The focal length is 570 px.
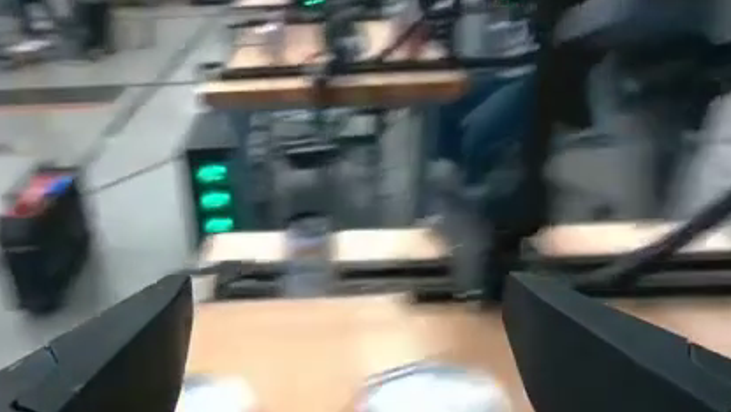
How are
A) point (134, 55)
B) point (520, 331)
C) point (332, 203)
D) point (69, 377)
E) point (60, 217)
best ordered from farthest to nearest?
point (134, 55)
point (332, 203)
point (60, 217)
point (520, 331)
point (69, 377)

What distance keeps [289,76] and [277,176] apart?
3.972ft

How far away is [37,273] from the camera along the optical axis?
1.941 metres

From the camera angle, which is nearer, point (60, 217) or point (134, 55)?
point (60, 217)

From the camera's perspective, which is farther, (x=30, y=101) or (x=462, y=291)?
(x=30, y=101)

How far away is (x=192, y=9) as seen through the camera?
5.874 meters

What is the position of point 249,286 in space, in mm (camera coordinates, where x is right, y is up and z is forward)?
(-152, -104, 731)

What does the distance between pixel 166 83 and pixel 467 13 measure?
3.667m

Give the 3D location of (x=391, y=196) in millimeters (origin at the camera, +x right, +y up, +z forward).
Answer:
(115, 46, 2727)

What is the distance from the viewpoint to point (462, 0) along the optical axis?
1.836 m

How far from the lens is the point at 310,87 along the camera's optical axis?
5.508 ft

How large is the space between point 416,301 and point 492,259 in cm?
11.0

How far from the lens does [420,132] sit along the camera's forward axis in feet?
6.084

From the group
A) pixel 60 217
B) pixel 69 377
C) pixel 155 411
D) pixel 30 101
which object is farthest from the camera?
pixel 30 101

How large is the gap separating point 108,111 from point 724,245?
4.312 metres

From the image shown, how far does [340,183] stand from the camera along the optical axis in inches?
112.08

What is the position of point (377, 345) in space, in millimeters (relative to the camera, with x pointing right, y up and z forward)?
(8, -107, 441)

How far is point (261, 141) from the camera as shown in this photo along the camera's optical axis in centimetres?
297.3

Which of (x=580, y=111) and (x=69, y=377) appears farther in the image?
(x=580, y=111)

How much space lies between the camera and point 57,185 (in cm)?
212.4

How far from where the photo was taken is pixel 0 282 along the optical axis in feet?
7.385

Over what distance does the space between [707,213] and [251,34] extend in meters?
1.904

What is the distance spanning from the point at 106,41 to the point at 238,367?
637.9 cm
